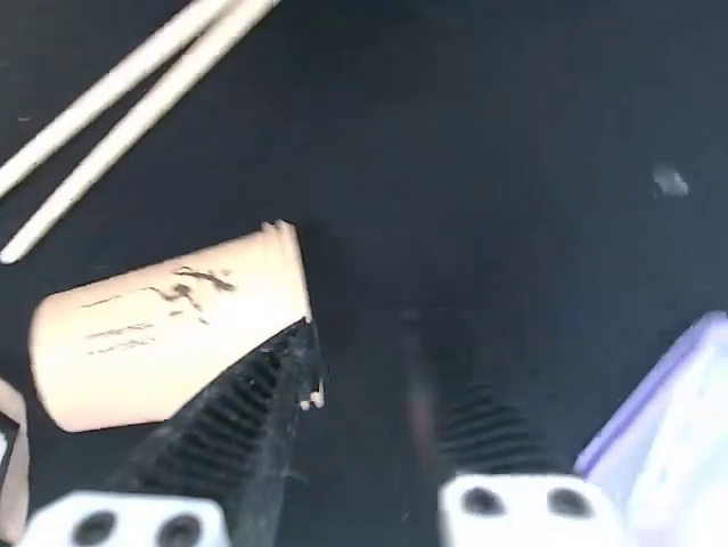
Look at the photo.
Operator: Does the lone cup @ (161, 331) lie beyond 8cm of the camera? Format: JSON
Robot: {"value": true}
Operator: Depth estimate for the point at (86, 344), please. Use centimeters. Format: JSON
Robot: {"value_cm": 17.8}
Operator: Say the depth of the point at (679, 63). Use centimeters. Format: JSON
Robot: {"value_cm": 28.6}
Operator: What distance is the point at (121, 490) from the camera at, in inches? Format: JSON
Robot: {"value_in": 3.1}
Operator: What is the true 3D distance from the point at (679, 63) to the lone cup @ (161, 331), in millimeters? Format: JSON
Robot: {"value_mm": 300}
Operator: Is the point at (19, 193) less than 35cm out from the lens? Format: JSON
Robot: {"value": true}
